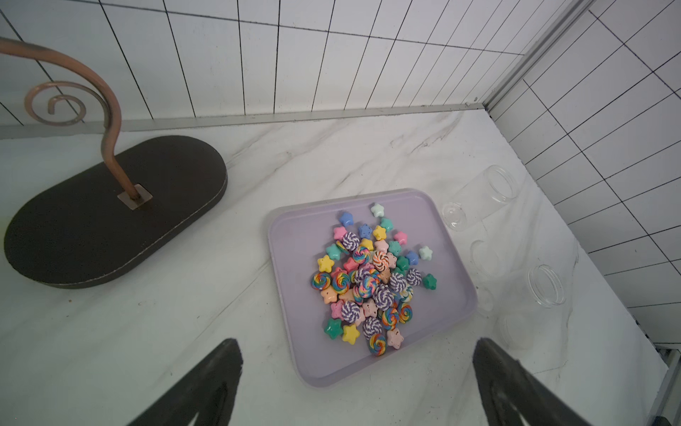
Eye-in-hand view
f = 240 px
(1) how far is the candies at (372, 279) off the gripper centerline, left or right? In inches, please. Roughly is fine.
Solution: right 1 inch
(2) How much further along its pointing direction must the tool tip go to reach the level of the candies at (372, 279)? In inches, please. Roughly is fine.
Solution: ~7 inches
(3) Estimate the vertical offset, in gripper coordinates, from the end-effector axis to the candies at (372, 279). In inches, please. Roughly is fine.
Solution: down 5 inches
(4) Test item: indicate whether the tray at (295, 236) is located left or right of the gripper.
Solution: left
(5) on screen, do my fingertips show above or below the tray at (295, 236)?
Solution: below
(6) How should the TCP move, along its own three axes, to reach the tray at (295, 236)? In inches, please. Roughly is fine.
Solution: left 3 inches; down 4 inches; forward 9 inches
